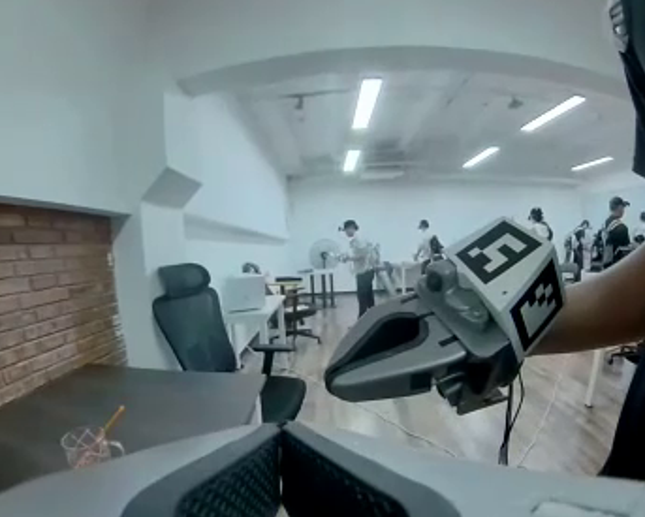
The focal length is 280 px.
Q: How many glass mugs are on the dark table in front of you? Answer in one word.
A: One
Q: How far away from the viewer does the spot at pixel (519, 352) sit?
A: Roughly 0.18 m.
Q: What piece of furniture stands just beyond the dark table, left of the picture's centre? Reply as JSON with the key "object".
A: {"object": "office chair"}
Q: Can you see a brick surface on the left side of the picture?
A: Yes, there is a brick surface on the left.
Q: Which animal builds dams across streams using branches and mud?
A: The beaver
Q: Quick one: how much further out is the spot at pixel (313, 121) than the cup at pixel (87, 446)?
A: Roughly 3.34 m.
